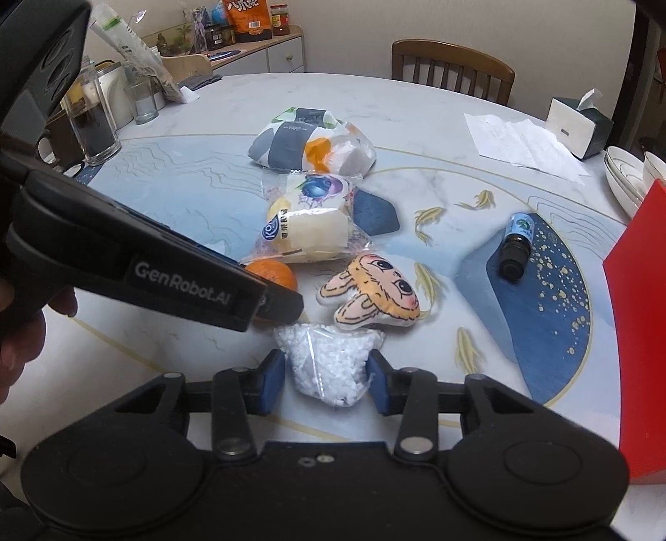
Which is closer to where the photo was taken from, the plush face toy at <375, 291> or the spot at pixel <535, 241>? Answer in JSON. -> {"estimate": "plush face toy at <375, 291>"}
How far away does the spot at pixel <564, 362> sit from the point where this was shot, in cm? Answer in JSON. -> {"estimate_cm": 16.0}
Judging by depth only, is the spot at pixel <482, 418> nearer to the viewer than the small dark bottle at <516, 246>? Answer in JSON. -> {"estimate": true}
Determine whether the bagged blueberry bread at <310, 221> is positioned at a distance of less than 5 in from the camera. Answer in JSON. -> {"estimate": false}
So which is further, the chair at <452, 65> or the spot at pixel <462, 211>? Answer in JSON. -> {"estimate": "chair at <452, 65>"}
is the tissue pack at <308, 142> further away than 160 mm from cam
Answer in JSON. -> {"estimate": true}
